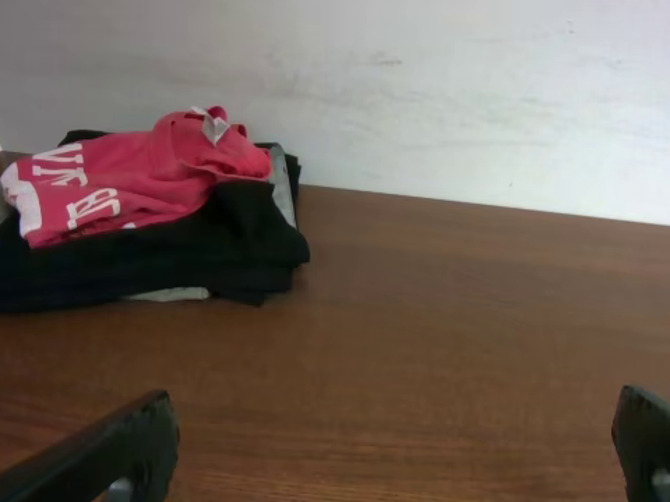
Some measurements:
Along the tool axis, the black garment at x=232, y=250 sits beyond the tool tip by 283 mm.
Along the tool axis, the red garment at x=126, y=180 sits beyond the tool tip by 326 mm.
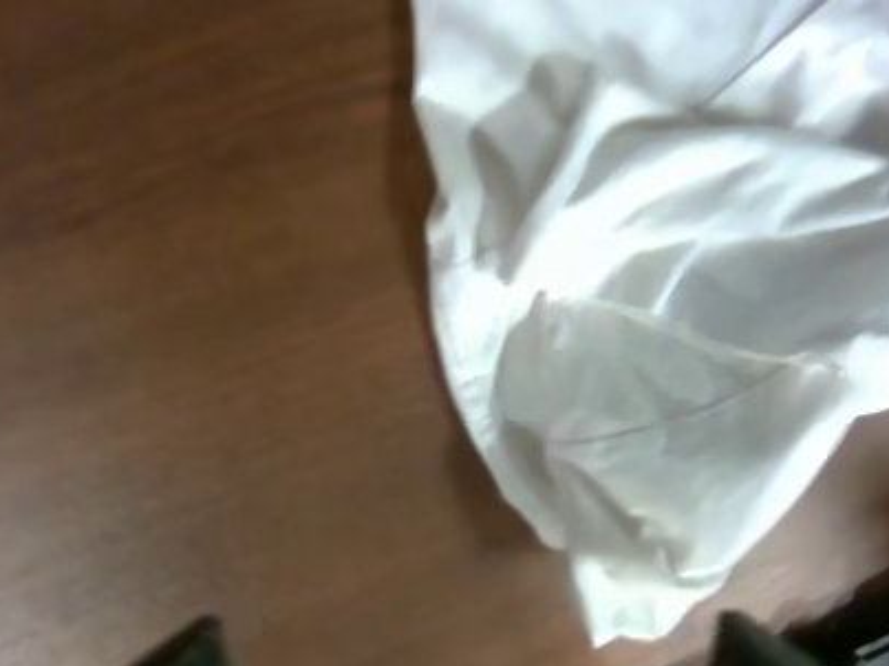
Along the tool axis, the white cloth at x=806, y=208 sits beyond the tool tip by 191 mm.
